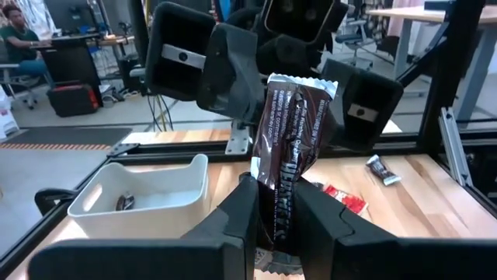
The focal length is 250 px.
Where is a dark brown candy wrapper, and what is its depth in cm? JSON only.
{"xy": [287, 144], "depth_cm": 10.0}
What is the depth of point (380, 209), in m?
0.412
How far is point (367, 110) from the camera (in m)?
0.186
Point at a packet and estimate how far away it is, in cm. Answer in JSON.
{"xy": [389, 178], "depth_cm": 46.5}
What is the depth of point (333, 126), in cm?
11.6
